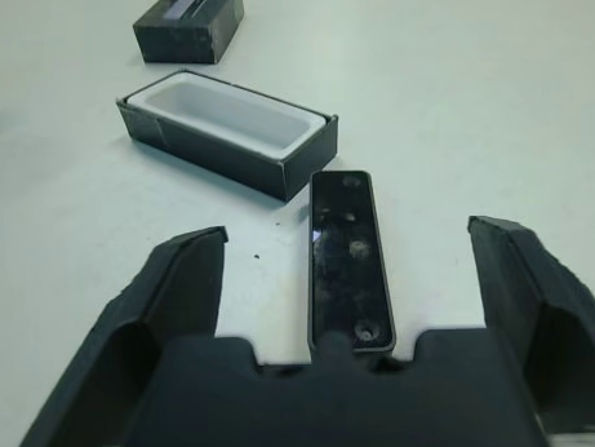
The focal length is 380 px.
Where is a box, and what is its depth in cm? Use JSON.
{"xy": [244, 147], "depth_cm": 17.4}
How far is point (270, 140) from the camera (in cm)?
19.2
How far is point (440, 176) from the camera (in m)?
0.197
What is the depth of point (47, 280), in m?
0.145
